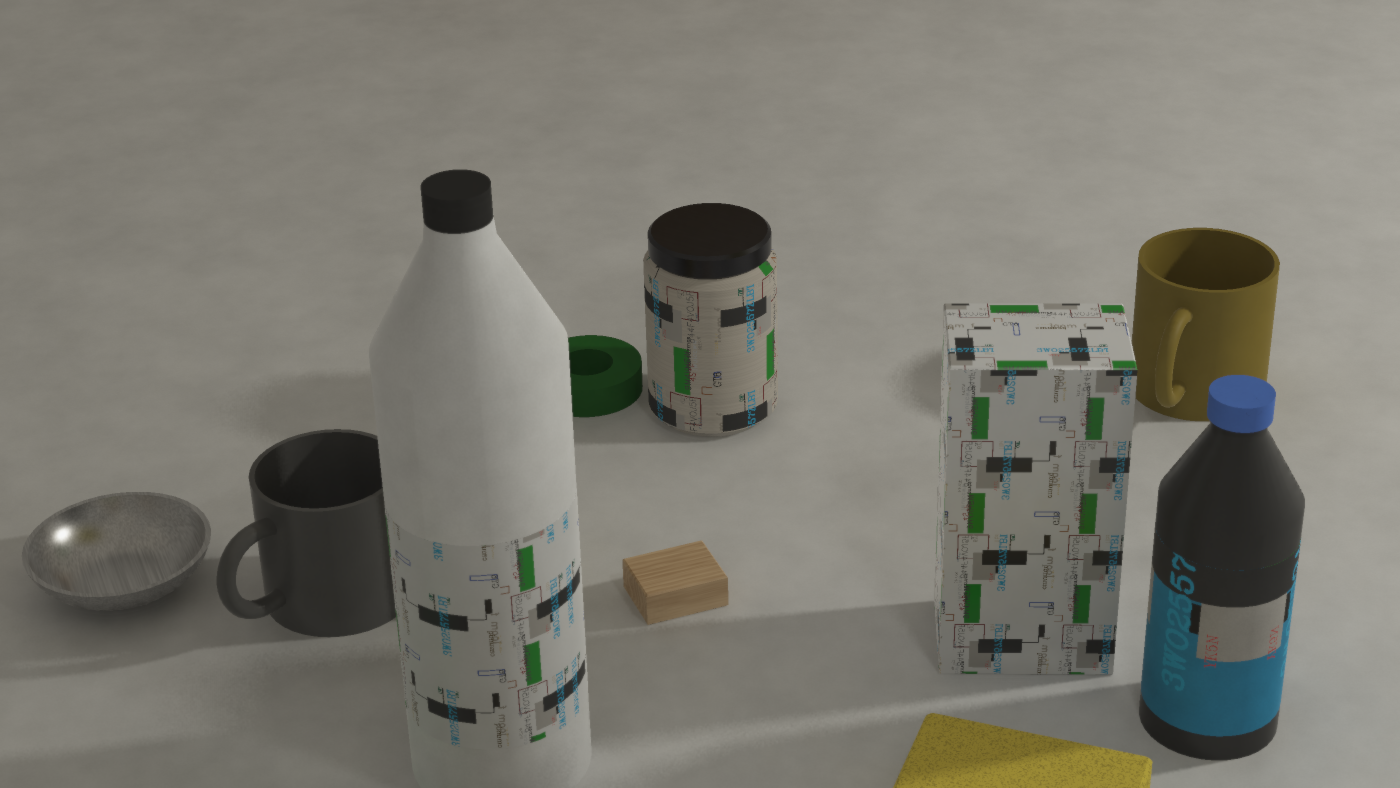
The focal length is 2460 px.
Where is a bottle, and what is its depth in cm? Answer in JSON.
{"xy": [481, 507], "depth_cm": 108.1}
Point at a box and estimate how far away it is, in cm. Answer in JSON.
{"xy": [1032, 486], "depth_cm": 119.5}
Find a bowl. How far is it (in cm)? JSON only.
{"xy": [117, 550], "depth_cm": 136.2}
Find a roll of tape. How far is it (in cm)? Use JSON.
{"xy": [603, 375], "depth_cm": 148.4}
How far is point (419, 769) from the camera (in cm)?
118.2
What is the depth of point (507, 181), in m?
1.760
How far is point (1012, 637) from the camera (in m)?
1.242
